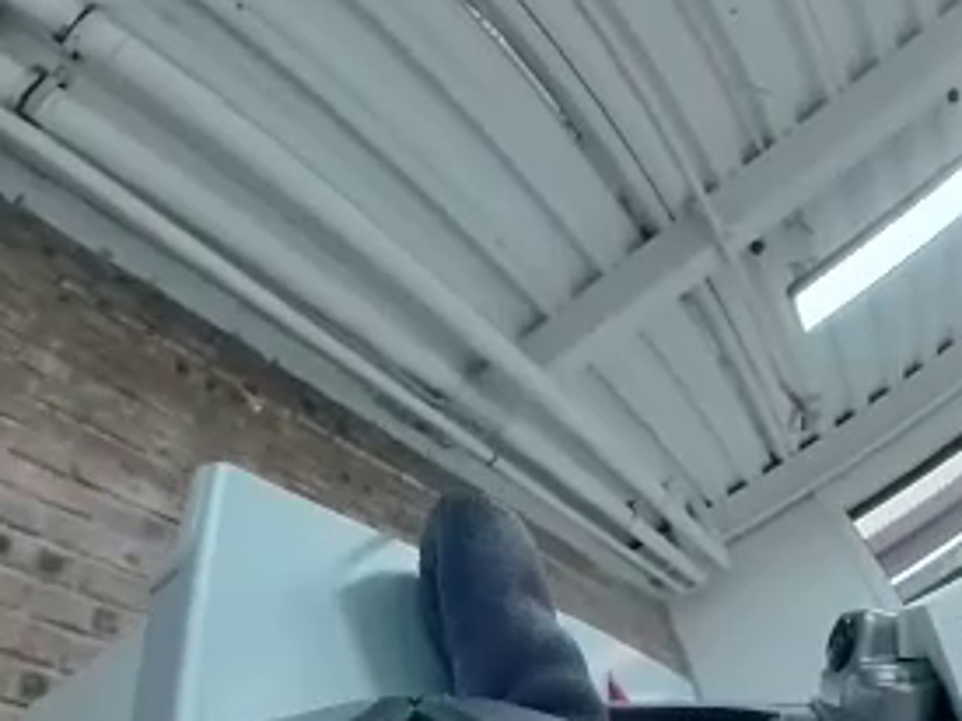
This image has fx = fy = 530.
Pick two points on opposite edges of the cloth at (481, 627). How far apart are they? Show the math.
True size ≈ 4.4 cm
Endpoints: (436, 648), (550, 596)
Apparent size = √((550 - 436)² + (648 - 596)²) = 125 px
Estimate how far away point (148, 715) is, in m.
0.123
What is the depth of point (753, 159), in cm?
139.7
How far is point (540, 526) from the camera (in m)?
2.100
